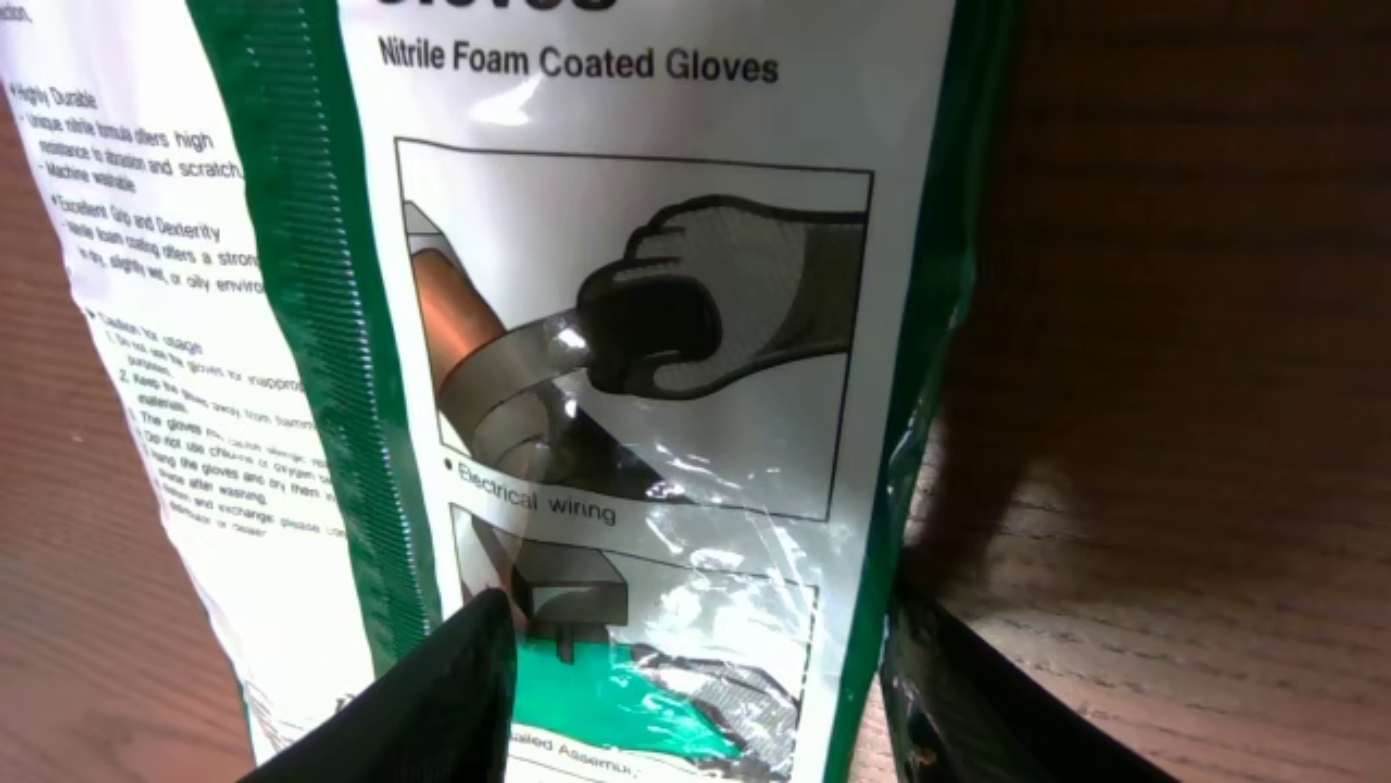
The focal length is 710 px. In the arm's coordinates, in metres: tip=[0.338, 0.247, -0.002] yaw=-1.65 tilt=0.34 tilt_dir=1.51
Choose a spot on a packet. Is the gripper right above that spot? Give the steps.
Packet: pixel (518, 257)
Where the gripper would land: (714, 592)
Error right in the image ≈ -0.019 m
Error up in the image ≈ 0.052 m
Image right, in the arm's axes = (cos(yaw), sin(yaw)) = (cos(-1.65), sin(-1.65)) = (-0.079, -0.997)
Image up, in the arm's axes = (-sin(yaw), cos(yaw)) = (0.997, -0.079)
Move = error right × image right + error up × image up = -0.019 × (-0.079, -0.997) + 0.052 × (0.997, -0.079) = (0.053, 0.015) m
New position = tip + move = (0.338, 0.247) + (0.053, 0.015) = (0.391, 0.262) m
Length of the move = √(0.053² + 0.015²) = 0.055 m
Lined up (within 0.02 m)? 0.055 ≥ 0.02, so no
